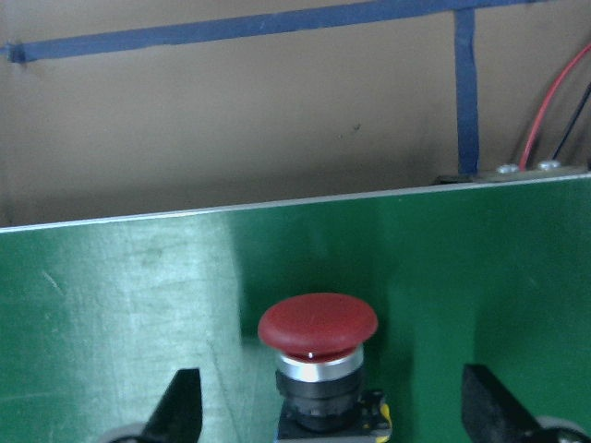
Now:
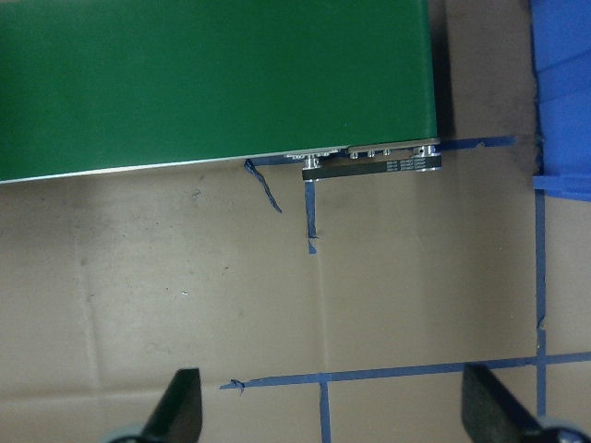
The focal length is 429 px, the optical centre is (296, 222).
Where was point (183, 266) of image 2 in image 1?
out of view
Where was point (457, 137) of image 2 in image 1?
out of view
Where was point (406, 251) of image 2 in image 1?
out of view
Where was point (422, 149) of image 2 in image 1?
out of view
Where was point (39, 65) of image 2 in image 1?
out of view
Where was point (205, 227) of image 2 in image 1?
out of view
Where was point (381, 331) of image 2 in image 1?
out of view
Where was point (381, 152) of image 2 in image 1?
out of view
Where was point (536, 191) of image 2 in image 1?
out of view
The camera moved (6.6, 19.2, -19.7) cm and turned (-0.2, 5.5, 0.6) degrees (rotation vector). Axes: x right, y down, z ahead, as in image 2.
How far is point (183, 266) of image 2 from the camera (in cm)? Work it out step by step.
Match in image 1: out of view, so can't triangulate
Depth by eye: about 45.1 cm
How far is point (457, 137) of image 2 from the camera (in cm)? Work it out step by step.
Match in image 1: out of view, so can't triangulate
Depth by eye: about 43.6 cm
